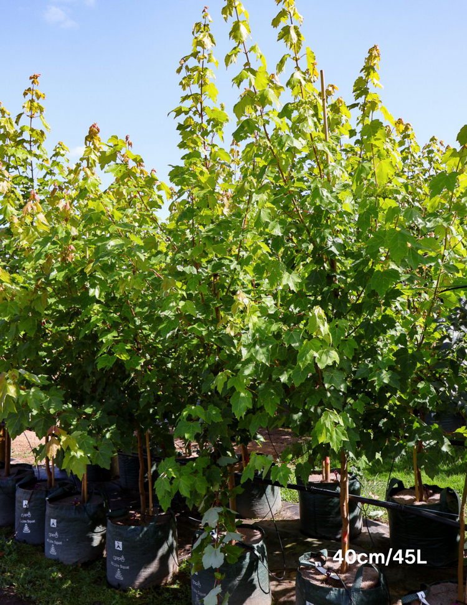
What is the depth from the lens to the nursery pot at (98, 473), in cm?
577.0
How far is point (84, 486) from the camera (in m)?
3.975
